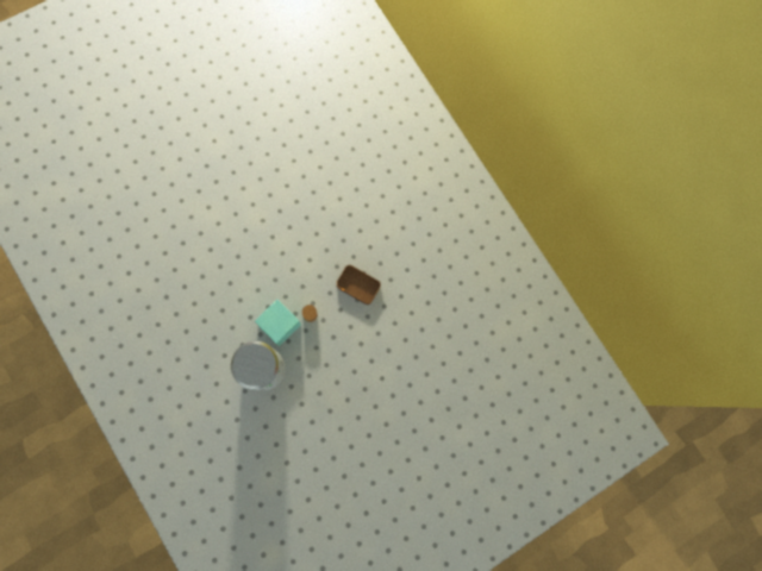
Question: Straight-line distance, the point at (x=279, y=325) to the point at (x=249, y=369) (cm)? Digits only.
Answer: 10.6

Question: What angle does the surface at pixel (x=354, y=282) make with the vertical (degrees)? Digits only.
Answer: 90

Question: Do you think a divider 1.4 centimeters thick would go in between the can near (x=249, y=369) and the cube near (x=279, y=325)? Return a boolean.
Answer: false

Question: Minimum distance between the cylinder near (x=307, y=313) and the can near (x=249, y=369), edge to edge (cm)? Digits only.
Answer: 6.6

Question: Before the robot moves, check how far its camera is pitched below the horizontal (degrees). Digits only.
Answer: 79

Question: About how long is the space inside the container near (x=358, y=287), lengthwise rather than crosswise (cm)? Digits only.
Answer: 6.2

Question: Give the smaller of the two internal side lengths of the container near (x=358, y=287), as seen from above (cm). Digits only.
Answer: 3.9

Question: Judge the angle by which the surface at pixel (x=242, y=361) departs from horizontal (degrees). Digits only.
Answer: 0

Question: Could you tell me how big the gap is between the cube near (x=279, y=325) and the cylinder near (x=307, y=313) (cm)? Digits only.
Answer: 0.9

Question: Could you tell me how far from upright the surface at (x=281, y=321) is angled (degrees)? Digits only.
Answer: 90

